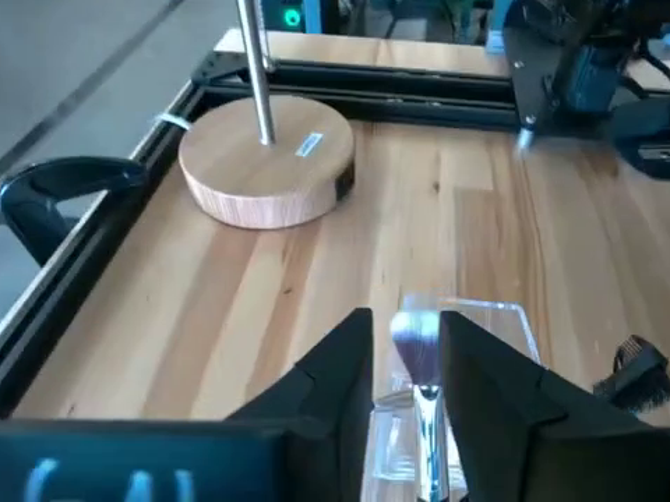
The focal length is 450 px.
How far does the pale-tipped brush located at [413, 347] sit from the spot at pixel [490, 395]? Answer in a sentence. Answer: The direct distance between the spot at pixel [490, 395] and the pale-tipped brush located at [413, 347] works out to 5.6 centimeters.
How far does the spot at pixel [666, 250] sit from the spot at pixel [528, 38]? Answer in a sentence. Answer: The direct distance between the spot at pixel [528, 38] and the spot at pixel [666, 250] works out to 29.8 centimeters.
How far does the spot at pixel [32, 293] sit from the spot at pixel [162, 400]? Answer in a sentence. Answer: The direct distance between the spot at pixel [162, 400] and the spot at pixel [32, 293] works out to 11.1 centimeters.
